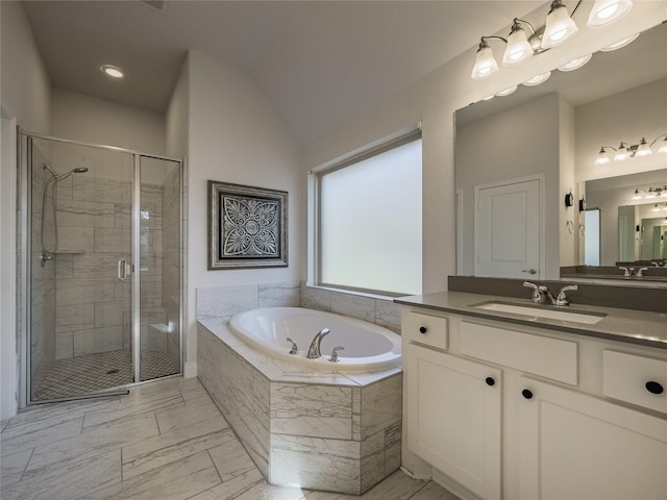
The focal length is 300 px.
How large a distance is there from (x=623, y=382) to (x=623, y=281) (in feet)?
2.07

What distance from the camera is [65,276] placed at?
279cm

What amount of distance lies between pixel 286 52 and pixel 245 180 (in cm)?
116

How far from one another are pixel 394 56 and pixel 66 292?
11.3 ft

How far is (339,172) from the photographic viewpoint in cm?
302

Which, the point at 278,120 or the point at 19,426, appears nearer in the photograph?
the point at 19,426

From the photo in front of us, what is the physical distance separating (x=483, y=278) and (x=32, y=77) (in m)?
3.61

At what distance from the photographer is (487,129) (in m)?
1.70

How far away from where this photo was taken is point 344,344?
7.79 ft

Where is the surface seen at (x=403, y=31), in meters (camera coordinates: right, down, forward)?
(0.43, -1.35, 1.84)

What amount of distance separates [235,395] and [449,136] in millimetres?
2044

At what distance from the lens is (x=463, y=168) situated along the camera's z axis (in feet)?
5.87

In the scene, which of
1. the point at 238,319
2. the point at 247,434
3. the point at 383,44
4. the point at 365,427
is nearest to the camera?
the point at 365,427

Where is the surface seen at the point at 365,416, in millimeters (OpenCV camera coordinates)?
(143, 747, 1340)

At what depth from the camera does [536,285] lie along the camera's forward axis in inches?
56.1

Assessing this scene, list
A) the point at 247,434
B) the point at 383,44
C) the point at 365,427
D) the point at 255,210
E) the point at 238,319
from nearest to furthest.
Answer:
the point at 365,427 → the point at 247,434 → the point at 383,44 → the point at 238,319 → the point at 255,210

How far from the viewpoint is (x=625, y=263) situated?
1.29 meters

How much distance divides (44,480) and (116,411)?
63 centimetres

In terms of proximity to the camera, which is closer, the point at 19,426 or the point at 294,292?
the point at 19,426

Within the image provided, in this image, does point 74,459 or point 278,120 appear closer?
point 74,459

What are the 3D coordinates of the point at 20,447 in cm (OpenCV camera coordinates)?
(-172, 109, 164)

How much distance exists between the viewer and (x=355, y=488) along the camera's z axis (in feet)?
4.37

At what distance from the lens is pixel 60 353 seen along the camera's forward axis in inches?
110
